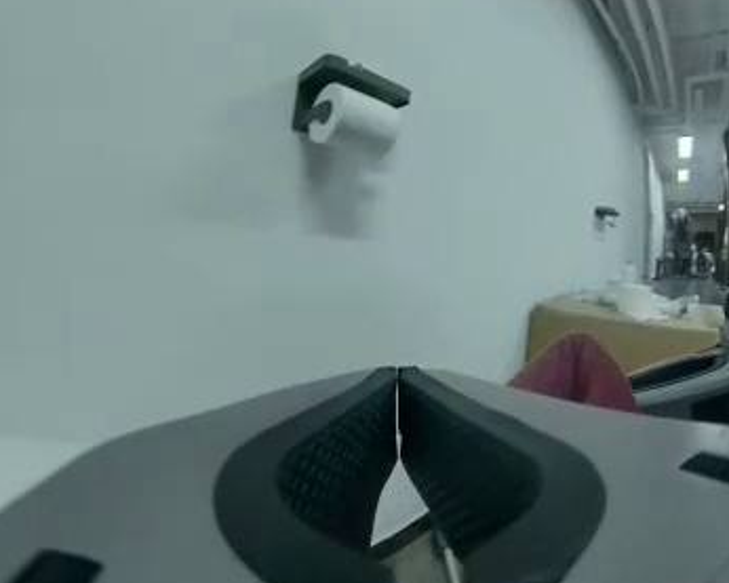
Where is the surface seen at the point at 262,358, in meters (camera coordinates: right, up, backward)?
(-0.157, -0.107, -0.497)

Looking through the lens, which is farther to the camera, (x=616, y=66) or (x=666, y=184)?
(x=666, y=184)

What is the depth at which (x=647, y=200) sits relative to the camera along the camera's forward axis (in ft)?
9.860

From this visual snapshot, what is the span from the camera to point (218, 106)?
37.8 cm

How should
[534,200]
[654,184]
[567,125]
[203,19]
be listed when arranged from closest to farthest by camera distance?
[203,19] < [534,200] < [567,125] < [654,184]

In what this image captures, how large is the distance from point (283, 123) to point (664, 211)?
218.47 inches

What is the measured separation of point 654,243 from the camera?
345.0 centimetres

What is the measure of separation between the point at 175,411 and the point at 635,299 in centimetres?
125.2

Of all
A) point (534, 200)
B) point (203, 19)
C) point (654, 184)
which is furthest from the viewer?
point (654, 184)

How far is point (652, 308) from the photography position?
84.3cm

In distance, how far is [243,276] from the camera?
1.498 ft

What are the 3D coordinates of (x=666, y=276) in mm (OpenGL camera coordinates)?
(4463, -31, -3648)

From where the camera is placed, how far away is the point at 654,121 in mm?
2604

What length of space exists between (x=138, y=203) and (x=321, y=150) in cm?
28.6

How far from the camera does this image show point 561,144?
1.091 meters

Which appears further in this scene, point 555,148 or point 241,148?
point 555,148

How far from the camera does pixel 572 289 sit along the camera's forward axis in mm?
1319

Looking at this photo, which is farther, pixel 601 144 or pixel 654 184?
pixel 654 184

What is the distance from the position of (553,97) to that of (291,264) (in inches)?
49.41

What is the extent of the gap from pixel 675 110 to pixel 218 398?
449.3cm

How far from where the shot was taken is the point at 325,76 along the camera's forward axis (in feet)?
1.284

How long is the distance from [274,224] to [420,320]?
0.382 metres

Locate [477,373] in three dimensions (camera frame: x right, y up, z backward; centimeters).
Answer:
(31.0, -23.9, -88.0)
